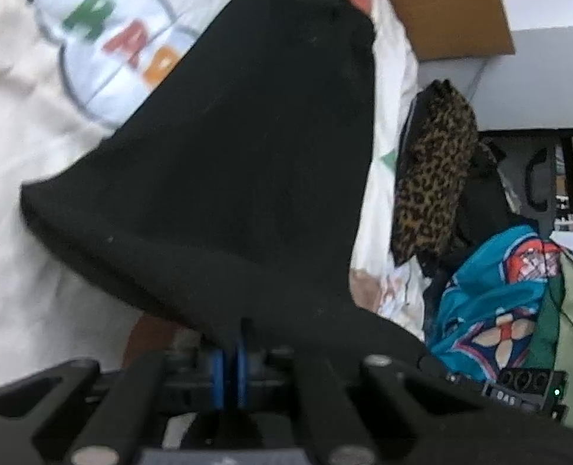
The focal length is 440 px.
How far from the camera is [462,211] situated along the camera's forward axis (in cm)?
77.8

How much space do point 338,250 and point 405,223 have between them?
20.2cm

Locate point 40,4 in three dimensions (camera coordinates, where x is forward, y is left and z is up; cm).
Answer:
(19.7, 13.7, 13.1)

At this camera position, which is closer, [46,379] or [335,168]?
[46,379]

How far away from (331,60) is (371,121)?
93mm

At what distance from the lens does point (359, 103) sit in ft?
1.499

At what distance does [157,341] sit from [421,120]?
534 millimetres

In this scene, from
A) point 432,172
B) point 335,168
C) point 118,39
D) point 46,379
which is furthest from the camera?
point 432,172

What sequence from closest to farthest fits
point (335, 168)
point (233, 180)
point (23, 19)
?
1. point (23, 19)
2. point (233, 180)
3. point (335, 168)

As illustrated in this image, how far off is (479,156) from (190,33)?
27.84 inches

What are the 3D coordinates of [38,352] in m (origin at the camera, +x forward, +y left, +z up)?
(0.212, 0.137, -0.070)

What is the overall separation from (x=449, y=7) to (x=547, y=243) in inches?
16.85

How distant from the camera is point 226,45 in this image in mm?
311

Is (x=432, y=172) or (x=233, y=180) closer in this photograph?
(x=233, y=180)

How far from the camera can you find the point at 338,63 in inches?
16.54

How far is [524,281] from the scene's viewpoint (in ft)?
2.179

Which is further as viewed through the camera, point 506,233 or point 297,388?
point 506,233

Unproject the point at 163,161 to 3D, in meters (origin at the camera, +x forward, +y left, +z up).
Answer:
(0.262, 0.076, 0.044)

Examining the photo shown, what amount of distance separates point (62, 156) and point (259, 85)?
0.556 feet

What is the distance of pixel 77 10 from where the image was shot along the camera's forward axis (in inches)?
8.57

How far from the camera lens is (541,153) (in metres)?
0.944

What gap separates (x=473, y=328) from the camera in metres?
0.698

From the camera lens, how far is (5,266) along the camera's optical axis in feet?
0.643
